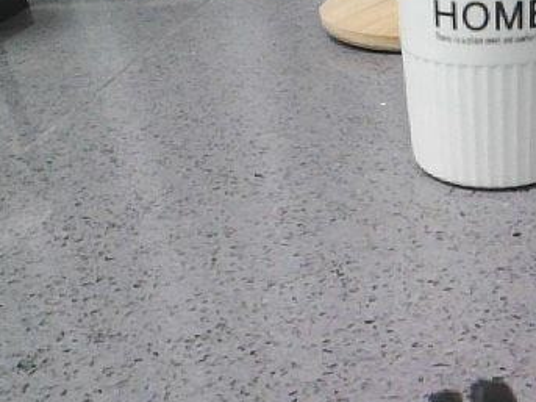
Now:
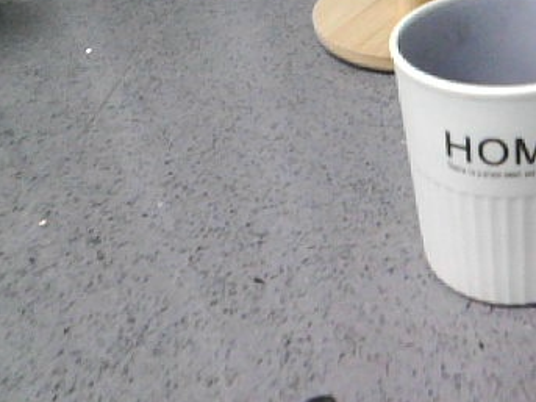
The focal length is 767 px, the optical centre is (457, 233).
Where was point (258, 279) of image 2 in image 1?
[258, 174]
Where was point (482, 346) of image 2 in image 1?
[462, 214]
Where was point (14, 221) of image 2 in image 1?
[36, 138]
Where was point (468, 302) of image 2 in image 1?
[451, 188]
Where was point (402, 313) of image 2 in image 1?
[390, 195]
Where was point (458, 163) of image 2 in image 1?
[445, 32]
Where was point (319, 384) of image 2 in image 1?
[311, 237]
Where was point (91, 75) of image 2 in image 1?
[113, 53]
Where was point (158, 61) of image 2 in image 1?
[177, 45]
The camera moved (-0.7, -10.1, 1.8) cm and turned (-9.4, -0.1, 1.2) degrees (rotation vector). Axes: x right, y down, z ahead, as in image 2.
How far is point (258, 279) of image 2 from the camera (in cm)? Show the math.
Same point in image 1: (258, 174)
Lens distortion: small
Corrected for the turn = (258, 174) rotated by (9.4, 0.1, -1.2) degrees = (252, 49)
Parallax in y = 49 − 279 = -230 px
Pixels from centre = 49 − 233 = -184 px
Depth = (focal length × move down − pixels from centre × move ahead) ÷ parallax = (767 × (-10.1) − (-184) × 1.8) ÷ (-230) = (-7746.7 − (-331.2)) ÷ (-230) = -7415.5 ÷ (-230) = 32.2 cm
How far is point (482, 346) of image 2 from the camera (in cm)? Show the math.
Same point in image 1: (462, 214)
Lens distortion: small
Corrected for the turn = (462, 214) rotated by (9.4, 0.1, -1.2) degrees = (462, 86)
Parallax in y = 86 − 346 = -260 px
Pixels from centre = 86 − 233 = -147 px
Depth = (focal length × move down − pixels from centre × move ahead) ÷ parallax = (767 × (-10.1) − (-147) × 1.8) ÷ (-260) = (-7746.7 − (-264.6)) ÷ (-260) = -7482.1 ÷ (-260) = 28.8 cm
